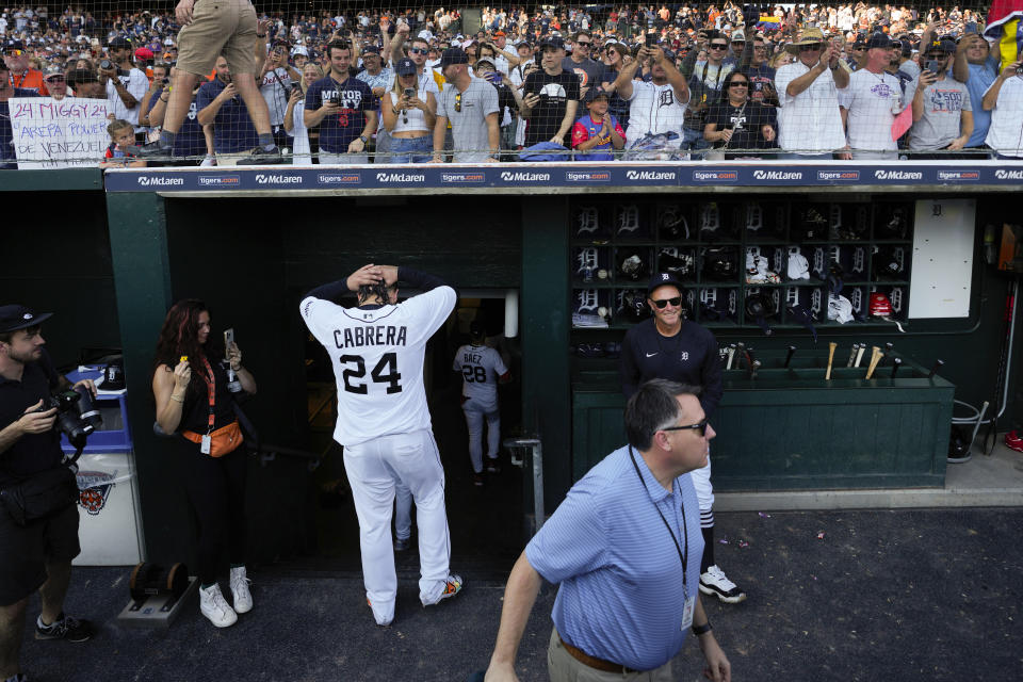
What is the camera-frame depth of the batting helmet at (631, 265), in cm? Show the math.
Edge pixels: (633, 248), (633, 281)
Real size across the line of sight ≈ 30.0 cm
Apparent size = 281 − 248 = 33 px
Focal length ≈ 740 px
Depth = focal length × real size ÷ apparent size = 740 × 30.0 ÷ 33 = 672.7 cm
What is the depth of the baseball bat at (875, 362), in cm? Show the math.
Edge pixels: (877, 346), (869, 380)
Real size across the line of sight ≈ 29.1 cm
Apparent size = √((877 − 869)² + (380 − 346)²) = 35 px
Depth = focal length × real size ÷ apparent size = 740 × 29.1 ÷ 35 = 615.3 cm
